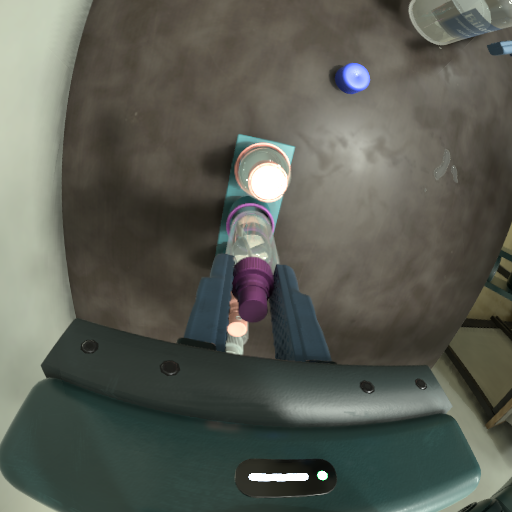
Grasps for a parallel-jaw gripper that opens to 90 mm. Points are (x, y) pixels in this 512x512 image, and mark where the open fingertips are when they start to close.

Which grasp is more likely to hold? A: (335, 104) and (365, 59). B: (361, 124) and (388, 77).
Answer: A

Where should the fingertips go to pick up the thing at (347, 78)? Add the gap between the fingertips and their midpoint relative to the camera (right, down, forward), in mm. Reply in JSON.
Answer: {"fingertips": [[335, 58], [362, 102]], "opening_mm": 49, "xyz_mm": [88, -165, 199]}

